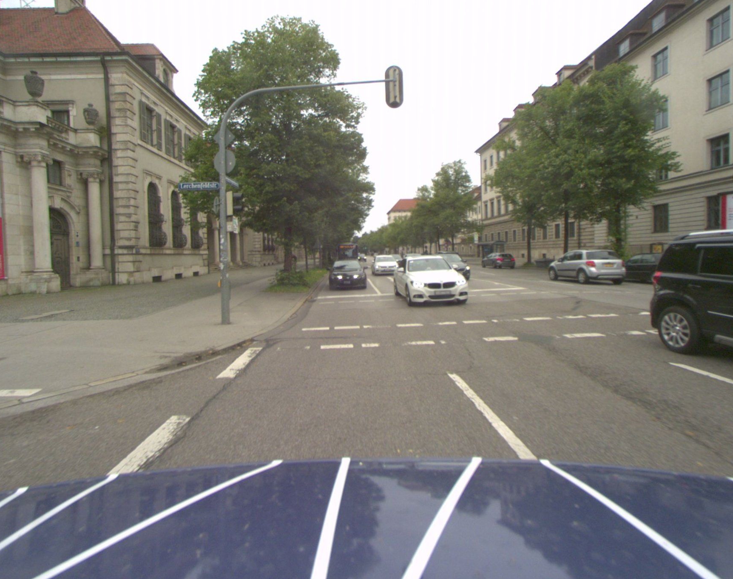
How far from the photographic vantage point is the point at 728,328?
4.81m

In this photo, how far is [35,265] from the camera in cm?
1578

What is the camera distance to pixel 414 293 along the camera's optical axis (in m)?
12.1

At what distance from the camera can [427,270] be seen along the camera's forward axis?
1334 centimetres

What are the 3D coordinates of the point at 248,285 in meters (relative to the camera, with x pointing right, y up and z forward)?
(-6.66, 0.22, 21.22)

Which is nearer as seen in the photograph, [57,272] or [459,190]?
[57,272]

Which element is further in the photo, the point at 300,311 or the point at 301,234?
the point at 301,234

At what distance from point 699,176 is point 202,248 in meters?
37.2

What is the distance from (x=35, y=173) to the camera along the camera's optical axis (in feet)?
50.6

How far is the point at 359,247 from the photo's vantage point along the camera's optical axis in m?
49.0

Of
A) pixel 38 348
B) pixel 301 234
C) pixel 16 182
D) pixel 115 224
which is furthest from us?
pixel 301 234

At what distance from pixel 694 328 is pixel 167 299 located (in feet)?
51.6

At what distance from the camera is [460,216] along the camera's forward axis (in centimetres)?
5527

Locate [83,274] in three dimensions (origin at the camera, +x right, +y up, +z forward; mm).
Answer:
(-14789, 774, 19337)

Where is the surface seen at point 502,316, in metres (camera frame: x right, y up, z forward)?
(3.23, -0.64, 9.62)

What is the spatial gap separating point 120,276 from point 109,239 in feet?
6.72

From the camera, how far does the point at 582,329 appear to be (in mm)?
7939

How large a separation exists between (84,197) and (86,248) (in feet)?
8.86

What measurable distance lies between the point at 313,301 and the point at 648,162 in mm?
22861

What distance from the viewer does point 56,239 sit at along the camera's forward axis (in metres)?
18.1

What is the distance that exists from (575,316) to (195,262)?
26.5 m

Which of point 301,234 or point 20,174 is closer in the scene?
point 20,174

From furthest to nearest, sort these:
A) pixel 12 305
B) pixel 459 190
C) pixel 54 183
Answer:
pixel 459 190, pixel 54 183, pixel 12 305
